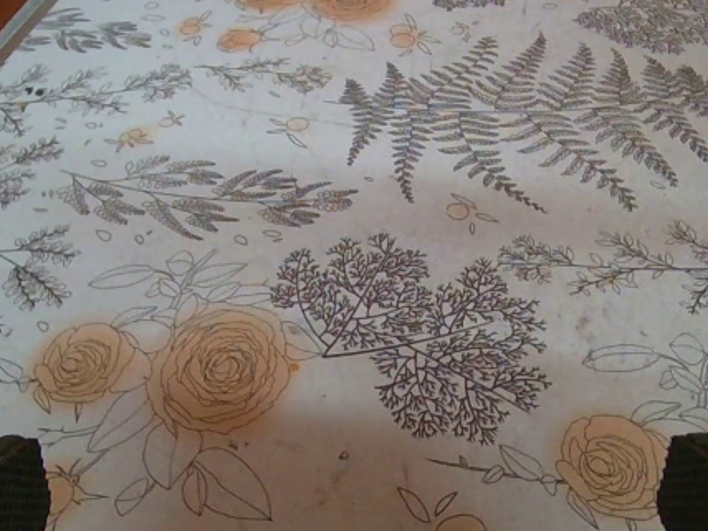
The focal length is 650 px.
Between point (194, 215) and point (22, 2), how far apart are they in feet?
0.898

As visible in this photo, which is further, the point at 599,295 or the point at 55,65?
the point at 55,65

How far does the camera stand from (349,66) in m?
0.264

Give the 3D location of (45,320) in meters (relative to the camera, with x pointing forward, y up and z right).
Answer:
(0.196, -0.017, -0.095)

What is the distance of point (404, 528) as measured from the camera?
0.504 feet

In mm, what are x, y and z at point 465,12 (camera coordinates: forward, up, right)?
(284, 113, 50)

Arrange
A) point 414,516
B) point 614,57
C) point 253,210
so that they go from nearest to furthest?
point 414,516
point 253,210
point 614,57

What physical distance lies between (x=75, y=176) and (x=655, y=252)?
0.658ft

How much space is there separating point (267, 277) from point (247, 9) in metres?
0.158

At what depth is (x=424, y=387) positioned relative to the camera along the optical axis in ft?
0.575

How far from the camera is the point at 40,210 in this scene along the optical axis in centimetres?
22.4

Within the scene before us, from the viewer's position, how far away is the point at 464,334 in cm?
18.5

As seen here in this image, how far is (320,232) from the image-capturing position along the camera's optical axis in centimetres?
21.1

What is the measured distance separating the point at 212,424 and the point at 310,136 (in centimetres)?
11.5

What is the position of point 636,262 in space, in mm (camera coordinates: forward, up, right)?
(196, 1, 85)

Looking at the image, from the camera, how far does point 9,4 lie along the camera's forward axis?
14.97 inches

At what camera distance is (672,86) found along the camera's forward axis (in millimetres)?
246

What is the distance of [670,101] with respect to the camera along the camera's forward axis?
0.240m

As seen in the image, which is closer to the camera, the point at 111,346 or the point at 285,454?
the point at 285,454

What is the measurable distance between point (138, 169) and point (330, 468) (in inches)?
5.26

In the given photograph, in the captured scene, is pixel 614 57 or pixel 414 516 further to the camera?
pixel 614 57

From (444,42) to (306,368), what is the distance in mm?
162

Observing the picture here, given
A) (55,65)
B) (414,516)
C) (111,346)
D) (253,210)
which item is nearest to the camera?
(414,516)
